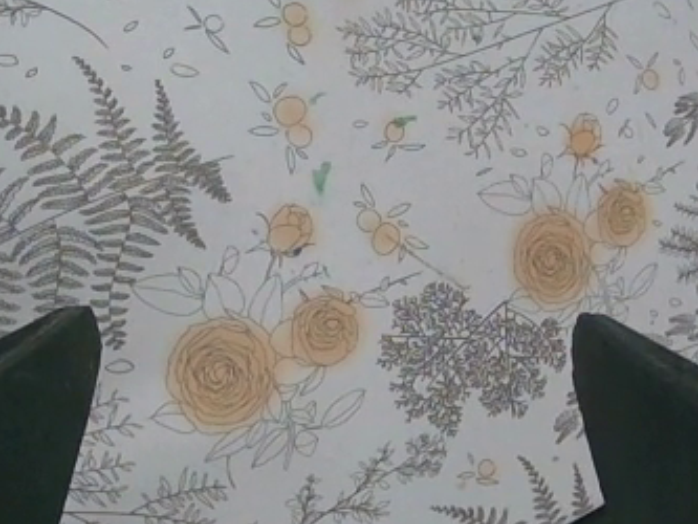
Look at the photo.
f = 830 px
Give me the range from the camera to the spot at pixel (x=340, y=95). In inches, please. Roughly is fine. Return JSON. Answer: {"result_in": 12}
So how far is the spot at pixel (x=516, y=103) from the spot at pixel (x=621, y=476), in inches? Roughly is fine. Return JSON. Answer: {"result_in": 9}
Is it the spot at pixel (x=621, y=476) or the spot at pixel (x=466, y=40) that's closer to the camera? Return JSON. Answer: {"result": "spot at pixel (x=621, y=476)"}
which one is more distant the spot at pixel (x=63, y=386) or the spot at pixel (x=516, y=103)
Return JSON. Answer: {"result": "spot at pixel (x=516, y=103)"}
What's the camera's distance to the spot at pixel (x=57, y=15), in inches? Roughly is fine. Return JSON. Answer: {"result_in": 11}
In this picture, how far from the camera is the spot at pixel (x=353, y=478), in inches? Roughly is fine. Return JSON. Answer: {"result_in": 12}
